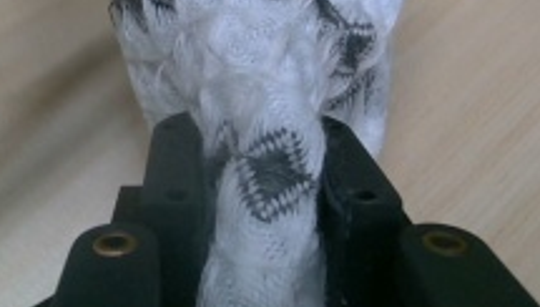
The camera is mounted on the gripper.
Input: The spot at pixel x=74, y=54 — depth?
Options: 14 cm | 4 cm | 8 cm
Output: 14 cm
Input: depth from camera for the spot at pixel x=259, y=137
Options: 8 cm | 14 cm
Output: 8 cm
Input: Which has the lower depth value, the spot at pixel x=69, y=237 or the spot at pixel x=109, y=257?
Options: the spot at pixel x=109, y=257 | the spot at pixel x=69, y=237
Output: the spot at pixel x=109, y=257
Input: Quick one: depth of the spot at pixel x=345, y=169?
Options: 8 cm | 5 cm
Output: 8 cm
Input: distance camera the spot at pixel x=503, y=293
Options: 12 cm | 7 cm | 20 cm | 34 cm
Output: 7 cm
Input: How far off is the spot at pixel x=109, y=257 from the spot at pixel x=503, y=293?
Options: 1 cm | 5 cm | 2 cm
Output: 5 cm
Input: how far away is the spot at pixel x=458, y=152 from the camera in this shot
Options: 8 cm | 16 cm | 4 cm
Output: 16 cm
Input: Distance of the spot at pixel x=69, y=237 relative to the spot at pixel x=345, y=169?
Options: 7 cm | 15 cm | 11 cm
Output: 7 cm
